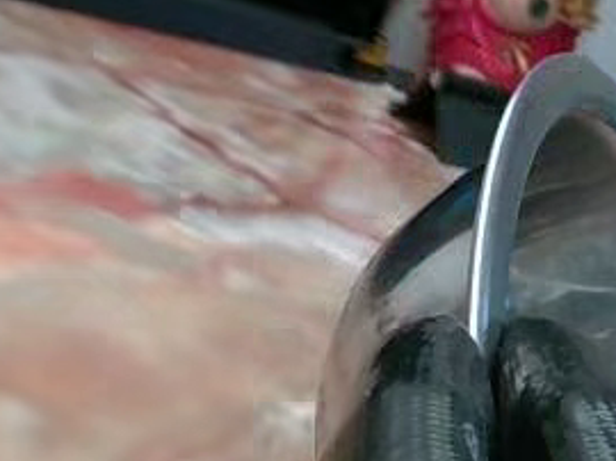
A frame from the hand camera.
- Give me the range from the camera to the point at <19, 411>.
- 30.4 cm.
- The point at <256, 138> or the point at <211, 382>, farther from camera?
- The point at <256, 138>.
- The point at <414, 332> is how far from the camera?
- 9.1 cm.
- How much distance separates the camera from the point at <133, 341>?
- 36.1 cm.
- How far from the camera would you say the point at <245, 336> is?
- 38.7 cm.
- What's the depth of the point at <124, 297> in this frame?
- 38.8 cm.
